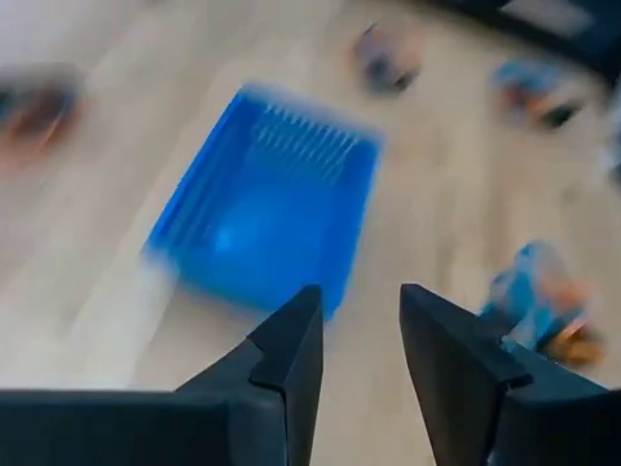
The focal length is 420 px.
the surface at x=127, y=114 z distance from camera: 342 millimetres
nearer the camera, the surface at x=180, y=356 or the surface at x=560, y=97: The surface at x=180, y=356
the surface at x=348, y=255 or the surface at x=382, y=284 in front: The surface at x=348, y=255
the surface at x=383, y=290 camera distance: 316 millimetres
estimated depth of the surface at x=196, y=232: 291 millimetres
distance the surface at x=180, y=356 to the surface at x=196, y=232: 83 millimetres
